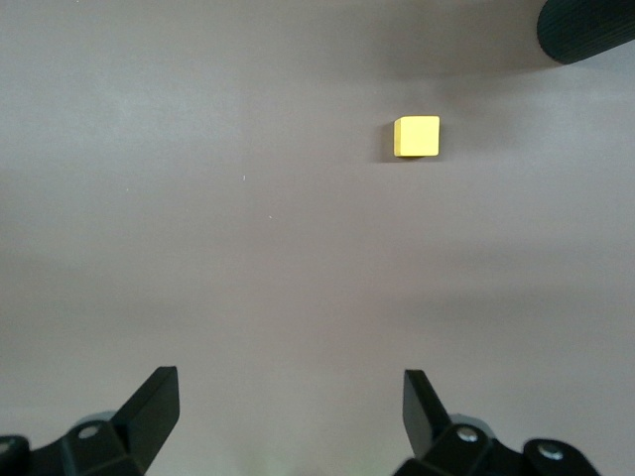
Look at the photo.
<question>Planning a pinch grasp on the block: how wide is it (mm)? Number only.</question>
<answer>57</answer>
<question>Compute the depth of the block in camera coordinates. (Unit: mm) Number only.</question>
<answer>491</answer>
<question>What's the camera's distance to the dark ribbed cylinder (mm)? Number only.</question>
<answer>443</answer>
